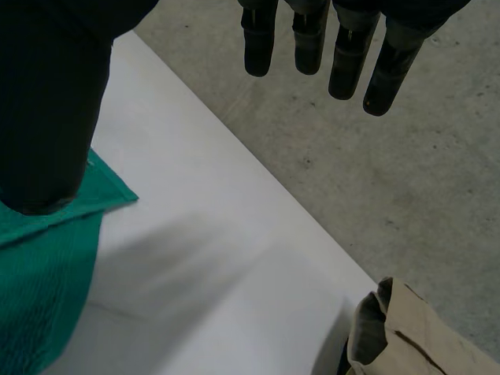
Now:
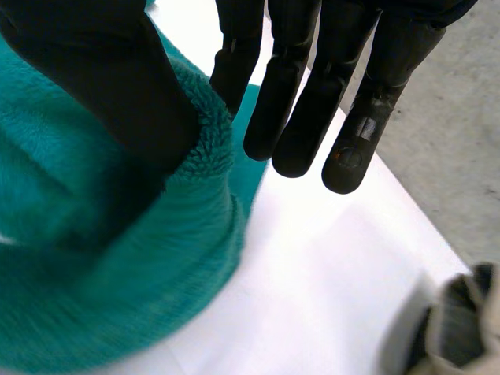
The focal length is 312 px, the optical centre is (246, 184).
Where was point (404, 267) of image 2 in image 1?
[328, 297]
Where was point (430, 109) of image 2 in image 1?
[332, 158]
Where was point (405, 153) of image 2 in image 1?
[318, 196]
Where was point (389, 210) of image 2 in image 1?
[310, 248]
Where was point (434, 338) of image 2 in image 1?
[351, 348]
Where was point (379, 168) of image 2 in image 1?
[299, 212]
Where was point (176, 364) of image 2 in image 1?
out of view
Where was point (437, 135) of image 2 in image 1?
[341, 178]
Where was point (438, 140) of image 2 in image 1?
[343, 183]
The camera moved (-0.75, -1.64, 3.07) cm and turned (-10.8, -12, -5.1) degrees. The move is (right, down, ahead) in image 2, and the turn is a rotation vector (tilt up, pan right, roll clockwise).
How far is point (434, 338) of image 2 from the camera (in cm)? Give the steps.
Same point in image 1: (351, 348)
Lens distortion: small
Corrected for the turn = (351, 348) rotated by (10.8, 12, 5.1) degrees = (405, 301)
Disparity in y = 301 - 338 = -37 px
Pixels from centre = 301 - 184 = 117 px
Depth = (focal length × move down - pixels from centre × move ahead) / disparity = (312 × (-1.64) - 117 × 3.07) / (-37) = (-511.68 - 359.19) / (-37) = -870.87 / (-37) = 23.5 cm
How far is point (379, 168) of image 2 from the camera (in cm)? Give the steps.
Same point in image 1: (299, 212)
Lens distortion: small
Corrected for the turn = (299, 212) rotated by (10.8, 12, 5.1) degrees = (370, 161)
Disparity in x = 370 - 379 = -9 px, too small to triangulate
Estimated depth ≈ 55.9 cm
